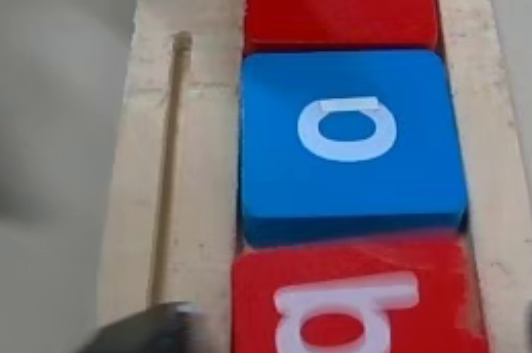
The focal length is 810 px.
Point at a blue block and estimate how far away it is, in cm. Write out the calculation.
Position in the image: (350, 152)
Edge pixels: (240, 150), (456, 142)
Apparent size = sqrt((456 - 240)**2 + (150 - 142)**2) = 216 px
Physical size ~ 3.0 cm
Depth = focal length * physical size / apparent size = 810 * 3.0 / 216 = 11.2 cm
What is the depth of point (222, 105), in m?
0.12
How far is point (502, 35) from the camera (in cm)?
14.5
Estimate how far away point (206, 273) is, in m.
0.11
